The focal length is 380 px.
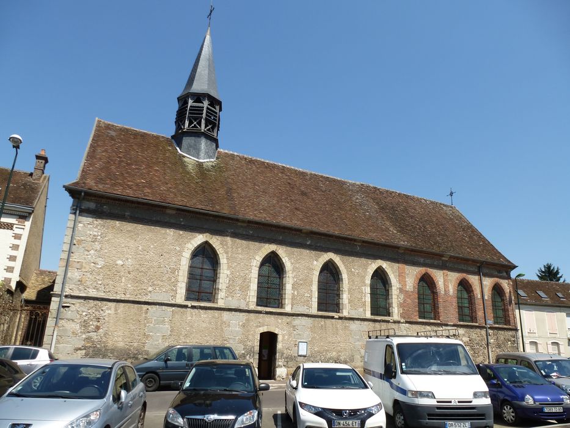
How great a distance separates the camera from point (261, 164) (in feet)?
69.7

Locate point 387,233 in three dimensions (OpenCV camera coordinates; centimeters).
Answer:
(522, 101, 1955)

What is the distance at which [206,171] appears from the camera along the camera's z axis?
60.5 ft

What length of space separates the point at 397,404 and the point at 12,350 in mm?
10136

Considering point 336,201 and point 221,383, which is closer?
point 221,383

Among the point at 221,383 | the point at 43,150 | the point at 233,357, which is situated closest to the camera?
the point at 221,383

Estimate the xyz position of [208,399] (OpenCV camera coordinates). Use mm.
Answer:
(-1263, 3066, 6359)

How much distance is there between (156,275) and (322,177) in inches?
469

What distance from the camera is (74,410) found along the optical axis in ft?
16.5

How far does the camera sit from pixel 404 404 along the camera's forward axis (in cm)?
755

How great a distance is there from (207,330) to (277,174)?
955 centimetres

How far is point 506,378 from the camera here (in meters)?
9.73

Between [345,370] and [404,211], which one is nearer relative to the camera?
[345,370]

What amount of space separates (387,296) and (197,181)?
10.6 m

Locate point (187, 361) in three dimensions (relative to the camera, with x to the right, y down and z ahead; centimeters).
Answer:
(-304, 459, 1197)

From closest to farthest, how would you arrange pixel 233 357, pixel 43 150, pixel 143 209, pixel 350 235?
pixel 233 357
pixel 143 209
pixel 350 235
pixel 43 150

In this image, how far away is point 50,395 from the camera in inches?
215

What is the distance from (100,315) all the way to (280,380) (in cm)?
720

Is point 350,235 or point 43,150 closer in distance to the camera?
point 350,235

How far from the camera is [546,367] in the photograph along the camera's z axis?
1100 centimetres

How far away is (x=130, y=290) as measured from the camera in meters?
14.0

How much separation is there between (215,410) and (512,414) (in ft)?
23.5

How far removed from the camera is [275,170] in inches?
839
